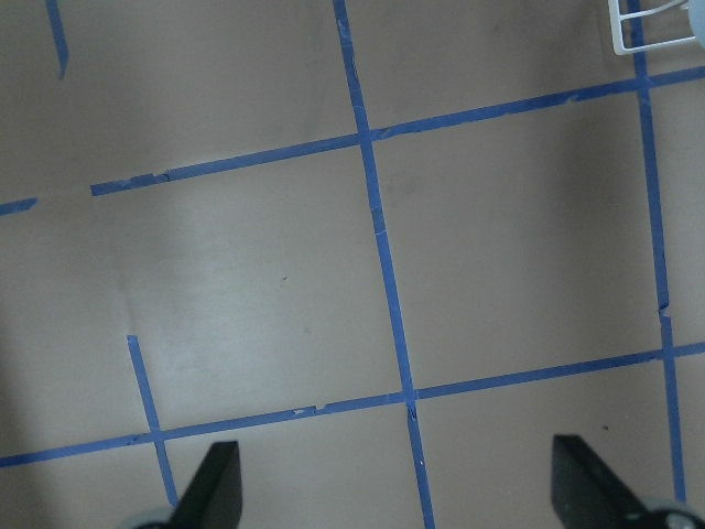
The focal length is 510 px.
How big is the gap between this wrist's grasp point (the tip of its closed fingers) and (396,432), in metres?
0.35

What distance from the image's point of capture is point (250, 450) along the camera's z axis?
498mm

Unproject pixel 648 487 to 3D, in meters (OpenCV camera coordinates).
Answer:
(0.282, 0.214, 0.490)

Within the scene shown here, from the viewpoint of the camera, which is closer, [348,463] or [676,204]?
[676,204]

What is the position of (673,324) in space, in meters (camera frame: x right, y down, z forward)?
(0.289, 0.054, 0.464)

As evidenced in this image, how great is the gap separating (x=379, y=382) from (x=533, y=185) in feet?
0.74

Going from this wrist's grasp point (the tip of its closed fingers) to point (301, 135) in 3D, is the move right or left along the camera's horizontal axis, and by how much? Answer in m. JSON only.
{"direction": "left", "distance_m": 0.059}

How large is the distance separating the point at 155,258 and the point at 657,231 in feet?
1.48

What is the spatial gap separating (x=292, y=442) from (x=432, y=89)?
35.0 centimetres

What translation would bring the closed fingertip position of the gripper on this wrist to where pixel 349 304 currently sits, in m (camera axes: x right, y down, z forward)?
(-0.016, -0.021, 0.312)

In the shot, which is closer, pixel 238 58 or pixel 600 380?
pixel 238 58

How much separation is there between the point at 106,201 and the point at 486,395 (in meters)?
0.39

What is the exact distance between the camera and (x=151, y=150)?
1.498 ft

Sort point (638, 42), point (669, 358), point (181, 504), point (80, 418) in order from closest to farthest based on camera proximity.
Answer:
point (181, 504) < point (638, 42) < point (669, 358) < point (80, 418)

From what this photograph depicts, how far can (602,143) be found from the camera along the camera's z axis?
441 mm

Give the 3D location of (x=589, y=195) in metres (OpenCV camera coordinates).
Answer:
(0.206, -0.060, 0.448)

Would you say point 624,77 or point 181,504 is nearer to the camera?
point 181,504

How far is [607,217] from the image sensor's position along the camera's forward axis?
1.479 ft

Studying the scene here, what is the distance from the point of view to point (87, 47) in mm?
445

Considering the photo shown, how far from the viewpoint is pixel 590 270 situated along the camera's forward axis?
1.505 ft

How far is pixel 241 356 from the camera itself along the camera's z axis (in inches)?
19.05

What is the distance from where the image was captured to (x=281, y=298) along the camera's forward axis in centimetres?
47.3

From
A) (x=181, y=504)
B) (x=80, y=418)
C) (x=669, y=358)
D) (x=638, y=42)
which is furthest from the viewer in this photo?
(x=80, y=418)

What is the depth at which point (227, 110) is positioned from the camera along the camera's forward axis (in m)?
0.45

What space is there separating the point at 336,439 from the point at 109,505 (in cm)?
24.2

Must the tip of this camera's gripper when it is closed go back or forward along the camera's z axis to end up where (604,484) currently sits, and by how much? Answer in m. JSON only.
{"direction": "back", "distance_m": 0.044}

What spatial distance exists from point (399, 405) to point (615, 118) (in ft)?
1.04
